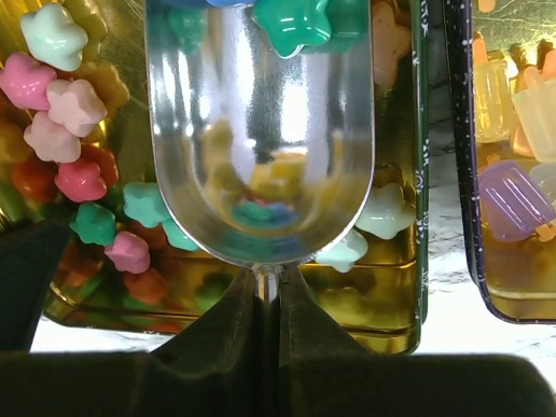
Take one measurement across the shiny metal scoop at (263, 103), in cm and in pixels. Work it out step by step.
Physical size ≈ 6.0 cm
Edges: (150, 108), (372, 99)
Size in pixels = √((372 - 150)² + (108 - 99)²) = 222 px
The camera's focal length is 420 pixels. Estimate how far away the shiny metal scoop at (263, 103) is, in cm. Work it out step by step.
Depth = focal length × physical size / size in pixels = 420 × 6.0 / 222 = 11.4 cm
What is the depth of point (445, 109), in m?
0.147
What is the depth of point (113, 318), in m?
0.205
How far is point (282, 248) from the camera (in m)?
0.117
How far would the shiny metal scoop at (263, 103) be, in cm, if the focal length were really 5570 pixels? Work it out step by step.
Depth = focal length × physical size / size in pixels = 5570 × 6.0 / 222 = 150.5 cm
